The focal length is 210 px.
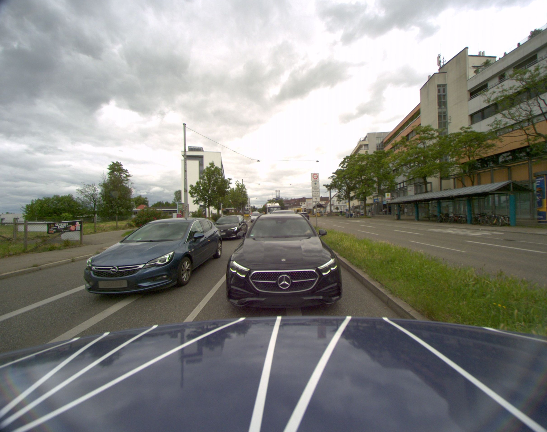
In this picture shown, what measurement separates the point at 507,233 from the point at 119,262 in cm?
2164

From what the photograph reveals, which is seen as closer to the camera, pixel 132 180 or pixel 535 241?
pixel 535 241

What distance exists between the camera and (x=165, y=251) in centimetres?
433

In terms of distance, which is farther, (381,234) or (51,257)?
(381,234)

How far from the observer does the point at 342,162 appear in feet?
138

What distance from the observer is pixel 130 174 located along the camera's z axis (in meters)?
57.0

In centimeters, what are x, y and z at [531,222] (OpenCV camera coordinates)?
(2378, 62, 1827)

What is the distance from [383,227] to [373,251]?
16557 millimetres

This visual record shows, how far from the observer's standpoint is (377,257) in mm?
5748

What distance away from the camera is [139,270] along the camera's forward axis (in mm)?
3788

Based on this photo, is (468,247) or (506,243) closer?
(468,247)

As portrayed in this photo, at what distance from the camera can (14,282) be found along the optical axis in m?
5.89

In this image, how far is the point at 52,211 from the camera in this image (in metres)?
37.8

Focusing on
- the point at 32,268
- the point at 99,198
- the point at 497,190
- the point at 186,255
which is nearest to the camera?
the point at 186,255

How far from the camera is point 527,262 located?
256 inches

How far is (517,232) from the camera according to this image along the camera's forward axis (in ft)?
45.1

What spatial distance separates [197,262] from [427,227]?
22.3m

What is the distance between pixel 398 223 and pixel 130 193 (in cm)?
5424

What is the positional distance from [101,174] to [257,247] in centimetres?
5944

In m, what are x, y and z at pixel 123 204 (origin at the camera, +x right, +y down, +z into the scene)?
(-34.71, -2.76, 48.97)

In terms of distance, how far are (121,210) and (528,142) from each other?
65.8 metres

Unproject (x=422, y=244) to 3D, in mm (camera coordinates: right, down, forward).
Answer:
(7652, 1436, 10304)

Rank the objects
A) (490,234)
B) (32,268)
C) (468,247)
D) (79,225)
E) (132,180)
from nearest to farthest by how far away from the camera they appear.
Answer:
(32,268), (468,247), (79,225), (490,234), (132,180)
